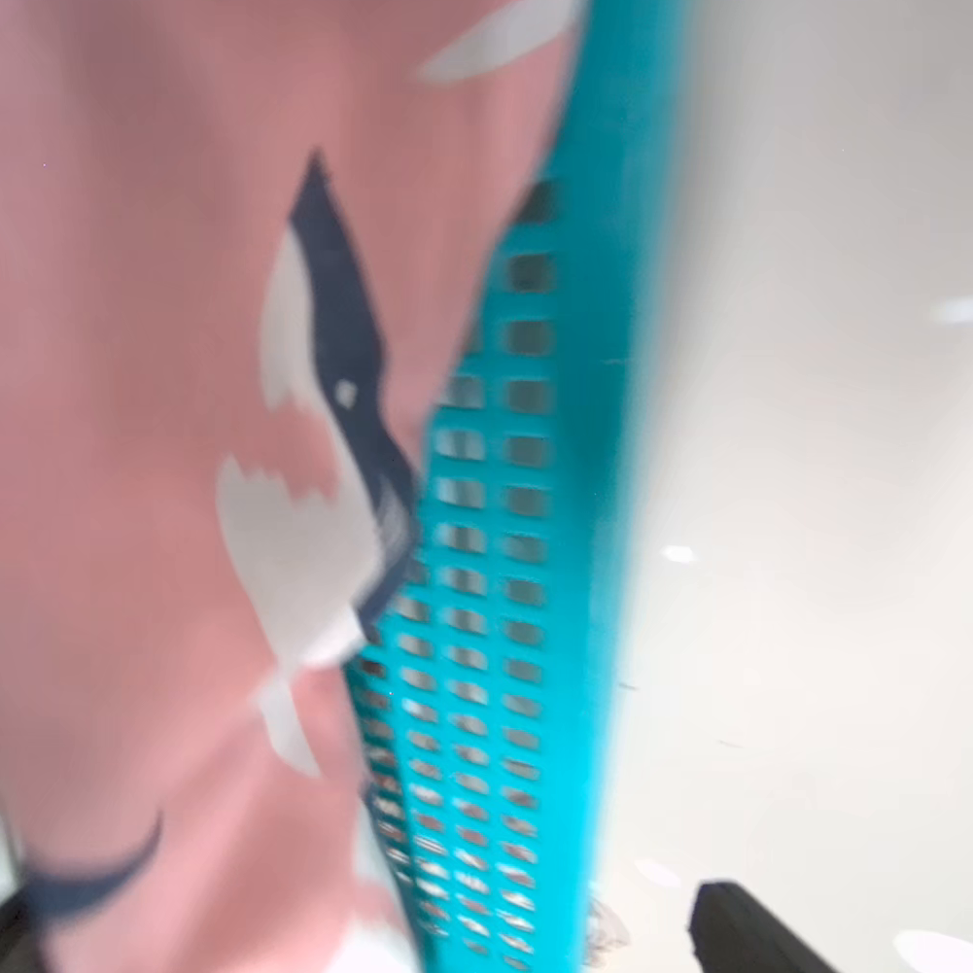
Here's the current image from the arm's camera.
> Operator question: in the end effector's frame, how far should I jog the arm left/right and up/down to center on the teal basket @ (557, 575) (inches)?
Right 1.4 in, then up 0.8 in.
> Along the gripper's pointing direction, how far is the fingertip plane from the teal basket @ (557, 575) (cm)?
~5.7 cm.
